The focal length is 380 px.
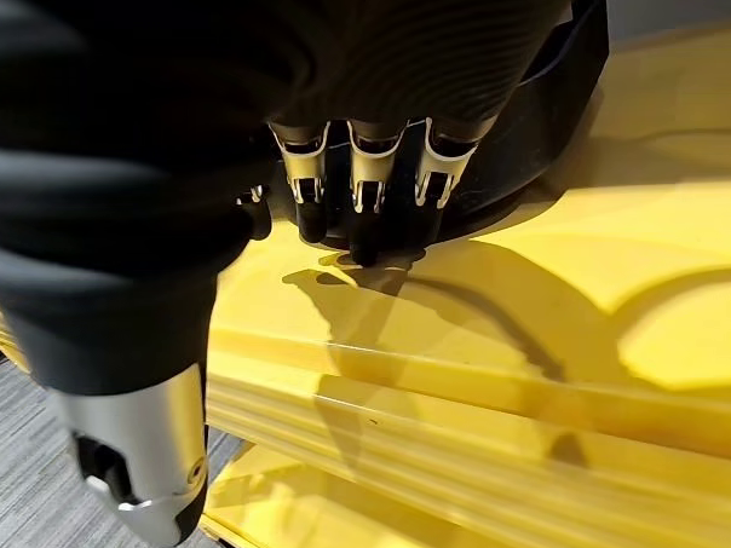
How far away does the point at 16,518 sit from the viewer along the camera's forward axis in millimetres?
757

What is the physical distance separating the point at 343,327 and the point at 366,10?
11.0 centimetres

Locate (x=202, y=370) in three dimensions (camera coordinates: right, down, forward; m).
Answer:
(-0.032, 0.019, 0.073)

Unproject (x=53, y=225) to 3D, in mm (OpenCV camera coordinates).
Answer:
(-39, -6, 46)

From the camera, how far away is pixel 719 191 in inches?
6.10

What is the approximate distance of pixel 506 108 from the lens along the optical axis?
0.567 feet

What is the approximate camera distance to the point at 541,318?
12.9 centimetres

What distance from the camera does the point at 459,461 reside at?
0.112 metres

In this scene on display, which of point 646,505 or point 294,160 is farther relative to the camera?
point 294,160

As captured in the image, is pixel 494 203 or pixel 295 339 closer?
pixel 295 339

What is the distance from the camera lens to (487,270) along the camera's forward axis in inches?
6.24

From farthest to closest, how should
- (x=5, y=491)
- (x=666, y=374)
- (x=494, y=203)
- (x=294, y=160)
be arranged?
(x=5, y=491), (x=494, y=203), (x=294, y=160), (x=666, y=374)

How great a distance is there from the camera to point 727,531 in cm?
7.9

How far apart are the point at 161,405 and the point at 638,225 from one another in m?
0.172

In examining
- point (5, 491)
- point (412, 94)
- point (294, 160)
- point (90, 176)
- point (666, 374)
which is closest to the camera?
point (90, 176)

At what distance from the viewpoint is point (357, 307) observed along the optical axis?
0.522 feet

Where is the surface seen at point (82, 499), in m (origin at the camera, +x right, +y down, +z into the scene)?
(-0.625, 0.498, 0.781)

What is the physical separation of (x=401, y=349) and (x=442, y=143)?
68 millimetres

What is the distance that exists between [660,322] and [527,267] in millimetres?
47

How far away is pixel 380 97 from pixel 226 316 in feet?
0.443

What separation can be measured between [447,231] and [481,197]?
0.022 meters

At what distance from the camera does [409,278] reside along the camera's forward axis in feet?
0.547

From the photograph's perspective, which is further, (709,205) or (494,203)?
(494,203)
